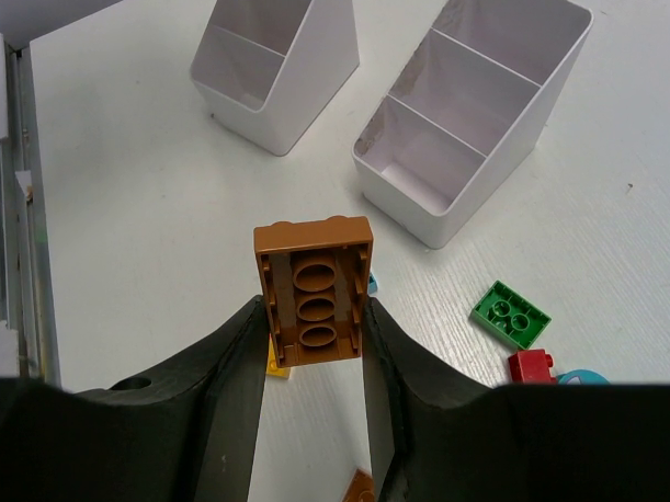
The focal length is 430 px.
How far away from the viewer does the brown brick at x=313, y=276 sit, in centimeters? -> 12.7
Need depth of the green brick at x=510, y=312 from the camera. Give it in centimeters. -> 32.1
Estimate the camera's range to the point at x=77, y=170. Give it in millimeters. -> 479
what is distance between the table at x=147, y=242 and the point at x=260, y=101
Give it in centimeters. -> 18.9
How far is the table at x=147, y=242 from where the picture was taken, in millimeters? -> 426
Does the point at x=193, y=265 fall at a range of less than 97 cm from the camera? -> Yes
